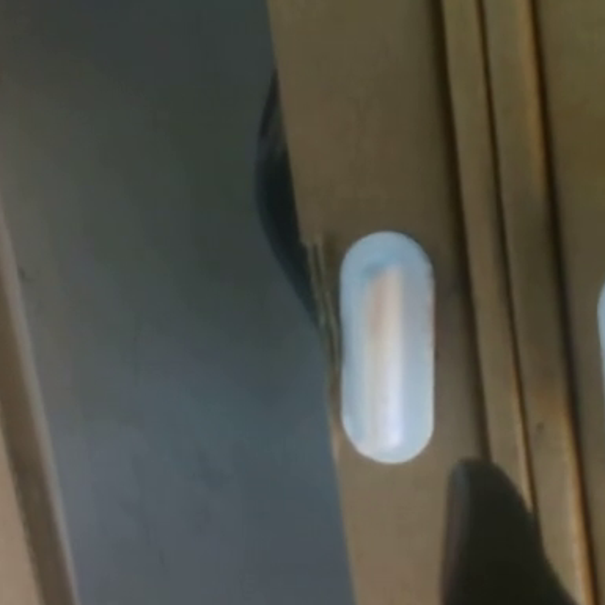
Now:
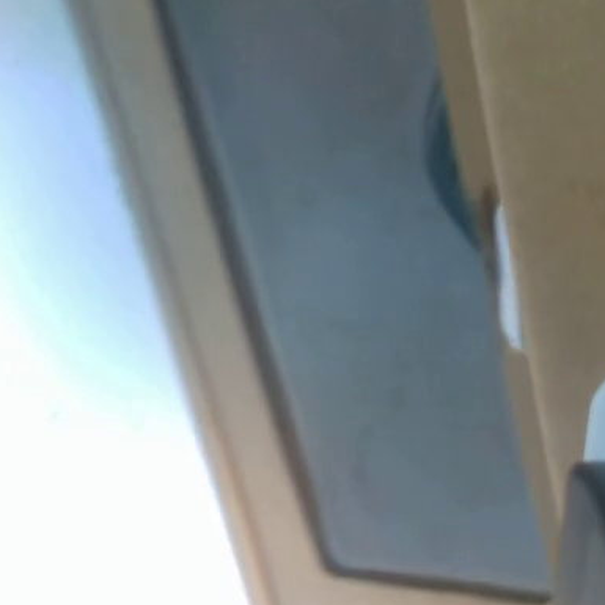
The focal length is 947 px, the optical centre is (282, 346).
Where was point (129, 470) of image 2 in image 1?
out of view
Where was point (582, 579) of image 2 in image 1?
on the gripper
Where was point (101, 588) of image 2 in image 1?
out of view
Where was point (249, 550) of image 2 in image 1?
out of view
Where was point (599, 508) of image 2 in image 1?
on the gripper
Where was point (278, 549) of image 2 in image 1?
out of view
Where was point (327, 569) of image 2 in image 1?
out of view
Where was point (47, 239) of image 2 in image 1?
out of view
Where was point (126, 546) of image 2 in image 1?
out of view
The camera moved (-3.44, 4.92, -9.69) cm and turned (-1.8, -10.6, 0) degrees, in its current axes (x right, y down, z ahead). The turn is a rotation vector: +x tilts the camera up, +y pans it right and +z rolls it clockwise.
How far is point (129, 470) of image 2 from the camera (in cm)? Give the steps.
In image 1: out of view, so can't triangulate
Depth ≈ 29.0 cm
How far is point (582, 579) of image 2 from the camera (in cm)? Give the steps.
In image 1: it moves with the camera, so can't triangulate
Depth ≈ 11.0 cm
